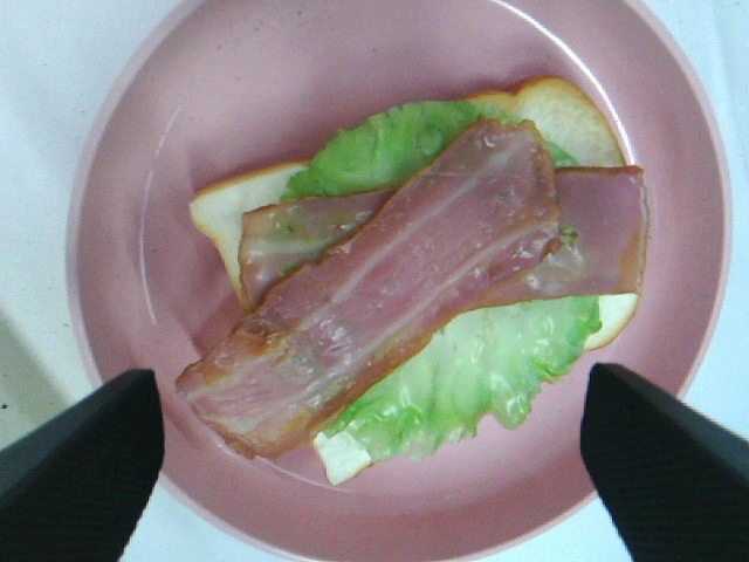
Query: How far is the pink plate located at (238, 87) from the tool's pointing line, up or down, in the wrist camera image? Reply in plain English.
Result: I'd say 57 millimetres up.
Query: Would you say the pink plate is left or right of the gripper? Reply in plain English.
Result: The pink plate? left.
Query: Does the bacon located at (472, 223) lie closer than 160 millimetres to the tips of the claw? Yes or no?
Result: Yes.
Query: Measured only along the gripper's pointing direction, how far away from the fingertips is the pink plate? Reply in plain English.
Result: Approx. 88 millimetres.
